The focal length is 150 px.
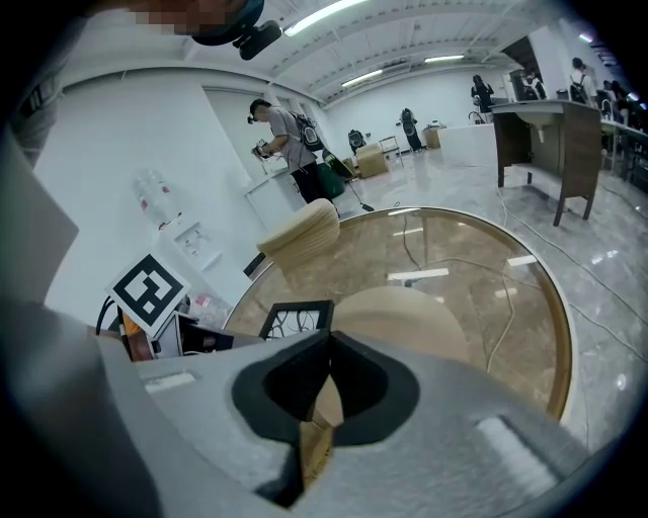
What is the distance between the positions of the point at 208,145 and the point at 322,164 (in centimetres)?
169.5

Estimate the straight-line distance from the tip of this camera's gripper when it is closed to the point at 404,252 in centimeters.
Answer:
38.5

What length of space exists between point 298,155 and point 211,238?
43.06 inches

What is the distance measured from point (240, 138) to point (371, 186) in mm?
2245

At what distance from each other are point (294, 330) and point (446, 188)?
197.9 cm

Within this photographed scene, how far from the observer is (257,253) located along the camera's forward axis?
1.767m

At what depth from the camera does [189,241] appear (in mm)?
914

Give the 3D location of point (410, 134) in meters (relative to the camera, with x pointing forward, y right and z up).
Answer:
(3.410, 2.383, 3.418)

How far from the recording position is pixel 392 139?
2.881 metres

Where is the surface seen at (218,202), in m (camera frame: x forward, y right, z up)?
(1.369, -1.149, 0.528)

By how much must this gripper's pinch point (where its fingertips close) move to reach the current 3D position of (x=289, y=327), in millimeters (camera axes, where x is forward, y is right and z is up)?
(116, -53, -64)

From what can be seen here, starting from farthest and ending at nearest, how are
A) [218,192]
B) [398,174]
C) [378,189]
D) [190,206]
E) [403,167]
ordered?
[403,167]
[398,174]
[378,189]
[218,192]
[190,206]

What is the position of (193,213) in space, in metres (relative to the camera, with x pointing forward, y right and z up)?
(1.137, -1.245, 0.364)

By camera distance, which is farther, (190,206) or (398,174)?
(398,174)

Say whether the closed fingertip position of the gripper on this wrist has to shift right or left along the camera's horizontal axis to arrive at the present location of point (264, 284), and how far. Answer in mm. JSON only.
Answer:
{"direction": "left", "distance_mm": 177}

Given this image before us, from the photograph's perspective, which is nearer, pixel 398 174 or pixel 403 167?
pixel 398 174

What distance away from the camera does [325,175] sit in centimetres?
252.0

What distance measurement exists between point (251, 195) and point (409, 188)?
6.458ft

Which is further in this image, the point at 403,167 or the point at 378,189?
the point at 403,167

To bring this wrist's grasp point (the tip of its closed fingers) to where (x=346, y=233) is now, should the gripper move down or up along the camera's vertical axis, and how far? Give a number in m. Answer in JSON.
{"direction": "up", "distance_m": 0.116}

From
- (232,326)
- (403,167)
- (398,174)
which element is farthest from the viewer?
(403,167)

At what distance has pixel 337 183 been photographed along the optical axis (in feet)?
8.888

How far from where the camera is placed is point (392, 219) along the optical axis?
42.7 cm

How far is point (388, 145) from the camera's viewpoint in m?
3.008

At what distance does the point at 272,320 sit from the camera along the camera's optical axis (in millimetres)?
240

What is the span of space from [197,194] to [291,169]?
37.91 inches

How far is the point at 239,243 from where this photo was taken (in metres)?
1.560
